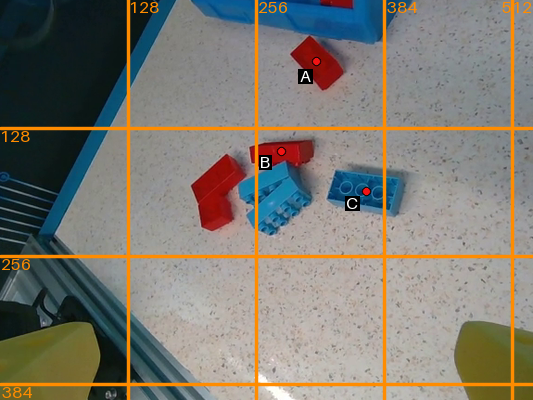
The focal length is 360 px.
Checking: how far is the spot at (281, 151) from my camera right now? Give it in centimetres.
About 38.7 cm
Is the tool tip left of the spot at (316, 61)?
Yes
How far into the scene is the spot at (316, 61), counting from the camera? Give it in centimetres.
About 41.1 cm
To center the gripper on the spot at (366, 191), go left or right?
Right
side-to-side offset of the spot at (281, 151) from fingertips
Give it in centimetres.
Right: 0.9 cm
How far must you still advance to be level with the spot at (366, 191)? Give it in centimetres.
About 24.2 cm
